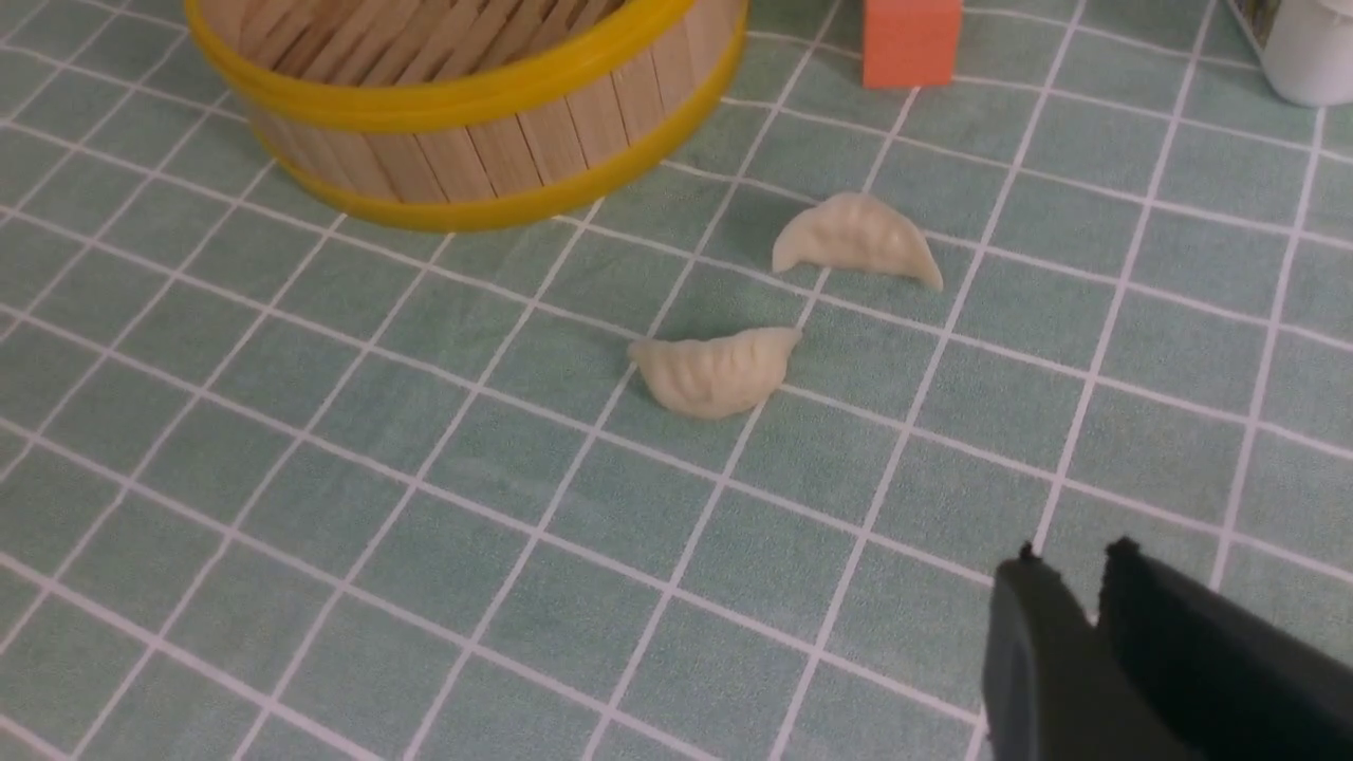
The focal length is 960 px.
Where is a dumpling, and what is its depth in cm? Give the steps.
Pixel: (716, 376)
Edge pixels: (646, 382), (787, 368)
Size in the image = √((787 − 646)² + (382 − 368)²) = 142 px
Physical size ≈ 4.7 cm
Depth = focal length × physical size / size in the image = 960 × 4.7 / 142 = 31.8 cm
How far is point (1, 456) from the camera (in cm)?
35.5
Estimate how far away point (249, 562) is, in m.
0.319
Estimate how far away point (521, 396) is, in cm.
33.9
